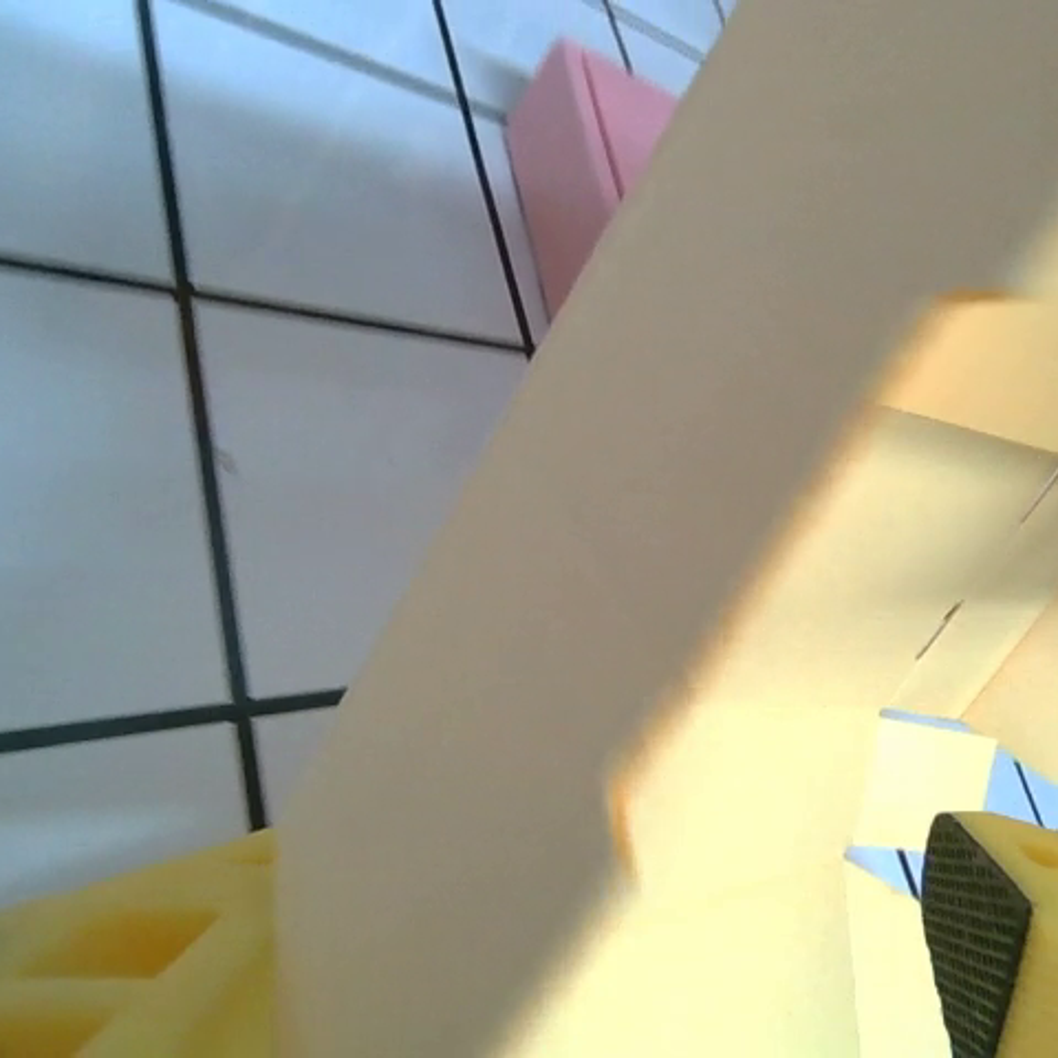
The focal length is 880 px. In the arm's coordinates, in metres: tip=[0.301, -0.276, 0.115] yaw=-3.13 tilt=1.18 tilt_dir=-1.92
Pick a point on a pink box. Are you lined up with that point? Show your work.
Pink box: pixel (587, 122)
Going straight down, the gripper lands at: (288, 954)
Offset right in the image ≈ 0.022 m
Offset up in the image ≈ 0.231 m
Image right, in the arm's axes = (cos(yaw), sin(yaw)) = (cos(-3.13), sin(-3.13)) = (-1.000, -0.012)
Image up, in the arm's axes = (-sin(yaw), cos(yaw)) = (0.012, -1.000)
Move = offset right · image right + offset up · image up = 0.022 · (-1.000, -0.012) + 0.231 · (0.012, -1.000) = (-0.019, -0.231) m
Goal = tip + move = (0.301, -0.276) + (-0.019, -0.231) = (0.282, -0.507) m
Length of the move = √((-0.019)² + (-0.231)²) = 0.232 m
Lined up (within 0.02 m)? 0.232 ≥ 0.02, so no
